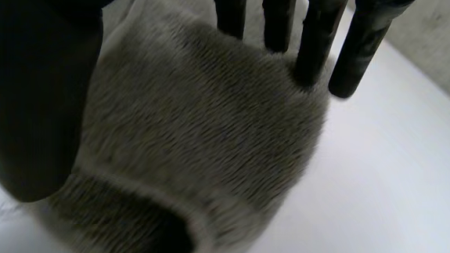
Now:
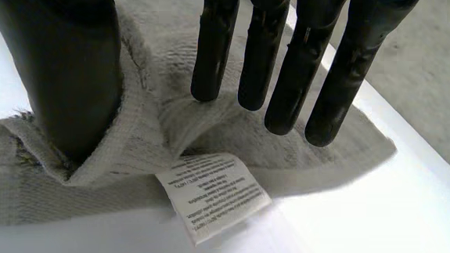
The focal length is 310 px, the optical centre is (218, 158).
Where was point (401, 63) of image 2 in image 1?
[446, 36]
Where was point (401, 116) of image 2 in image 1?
[447, 94]
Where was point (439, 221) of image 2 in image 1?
out of view
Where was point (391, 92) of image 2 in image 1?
[434, 68]
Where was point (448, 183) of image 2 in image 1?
out of view
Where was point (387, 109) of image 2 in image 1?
[430, 88]
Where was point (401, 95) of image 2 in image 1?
[447, 71]
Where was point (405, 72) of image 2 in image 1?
out of view
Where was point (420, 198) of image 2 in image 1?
out of view
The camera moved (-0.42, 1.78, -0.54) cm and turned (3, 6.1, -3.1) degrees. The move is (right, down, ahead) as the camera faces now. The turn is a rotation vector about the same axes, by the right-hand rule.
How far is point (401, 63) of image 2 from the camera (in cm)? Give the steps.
Match in image 1: (446, 36)
Lens distortion: small
Corrected for the turn = (446, 36) rotated by (-3, -6.1, 3.1) degrees = (401, 72)
Disparity in y = 72 - 63 = 9 px, too small to triangulate
Depth ≈ 58.4 cm
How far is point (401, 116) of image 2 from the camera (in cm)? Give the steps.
Match in image 1: (447, 94)
Lens distortion: small
Corrected for the turn = (447, 94) rotated by (-3, -6.1, 3.1) degrees = (400, 125)
Disparity in y = 125 - 116 = 9 px, too small to triangulate
Depth ≈ 59.9 cm
